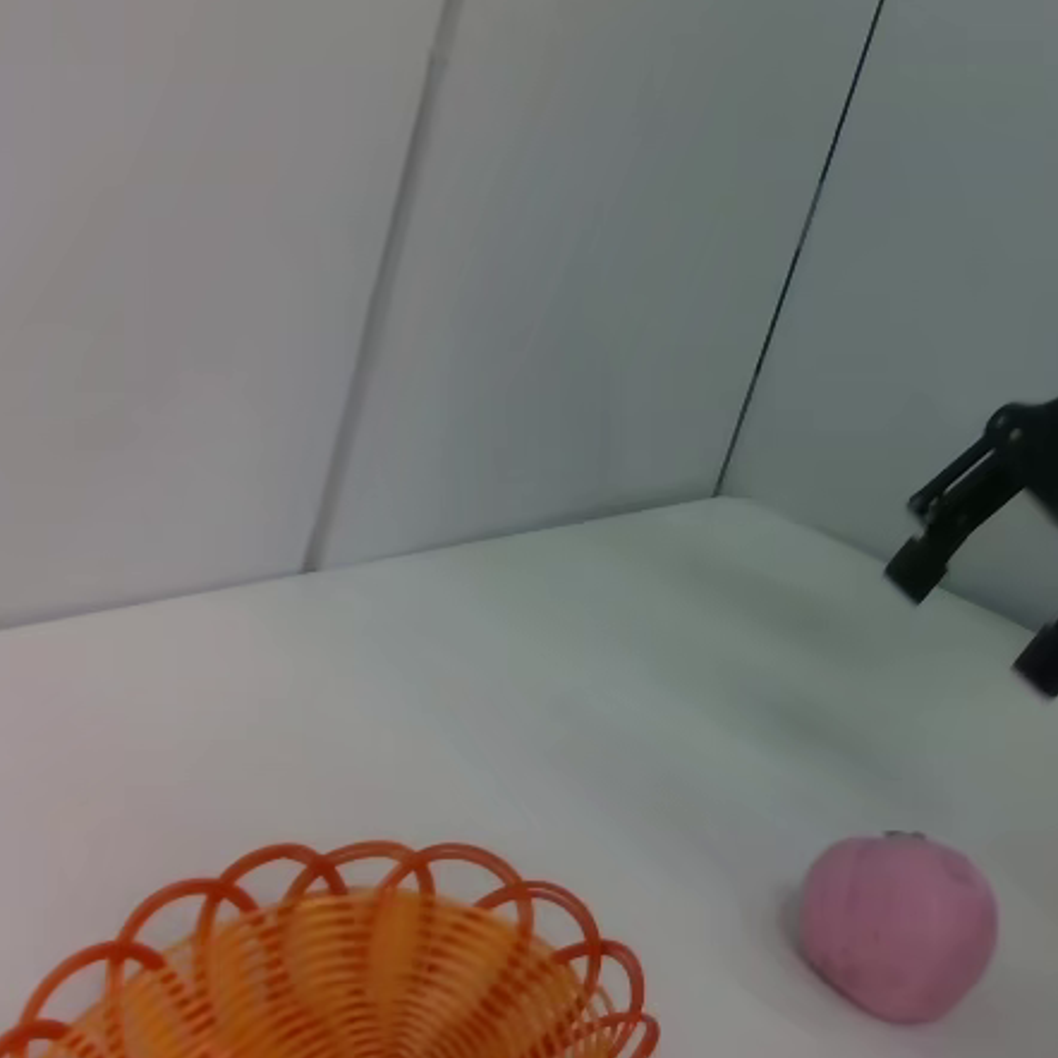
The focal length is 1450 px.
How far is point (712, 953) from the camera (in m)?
0.49
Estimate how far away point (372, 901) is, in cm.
40.3
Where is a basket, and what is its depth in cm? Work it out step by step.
Position in the image: (341, 970)
Edge pixels: (82, 951), (630, 951)
Size in pixels = 630 - 82 = 548 px
Real size: about 13.3 cm
Distance from the camera = focal length * real size / size in pixels = 1450 * 13.3 / 548 = 35.2 cm
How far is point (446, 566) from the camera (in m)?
0.74
